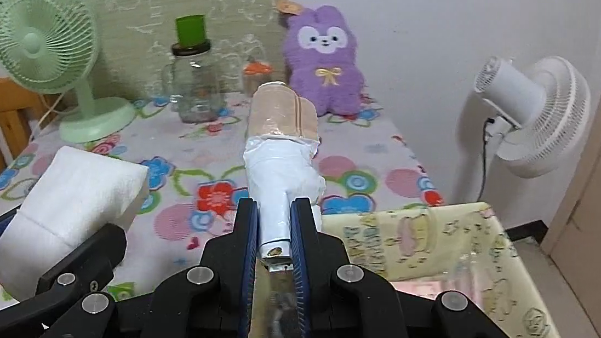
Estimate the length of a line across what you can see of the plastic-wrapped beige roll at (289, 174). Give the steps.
Actual span ≈ 2.9 cm
Endpoints: (247, 179), (316, 171)
Span in the image = √((316 - 247)² + (179 - 171)²) = 69 px
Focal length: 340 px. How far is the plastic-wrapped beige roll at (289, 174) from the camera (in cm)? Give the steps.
Depth = focal length · actual span / span in the image = 340 · 2.9 / 69 = 14.3 cm
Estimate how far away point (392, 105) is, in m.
0.76
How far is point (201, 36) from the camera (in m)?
0.55
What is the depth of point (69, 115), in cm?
62.0
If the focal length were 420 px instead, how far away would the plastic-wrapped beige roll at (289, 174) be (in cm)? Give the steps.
Depth = focal length · actual span / span in the image = 420 · 2.9 / 69 = 17.7 cm
